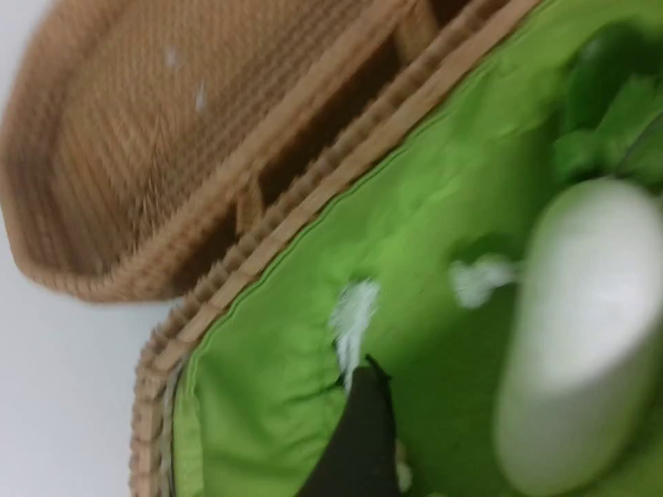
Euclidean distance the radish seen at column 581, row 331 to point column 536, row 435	4 cm
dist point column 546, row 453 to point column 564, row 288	6 cm
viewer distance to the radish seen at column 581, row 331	22 cm
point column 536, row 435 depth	23 cm
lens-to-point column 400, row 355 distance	28 cm
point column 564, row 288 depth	22 cm
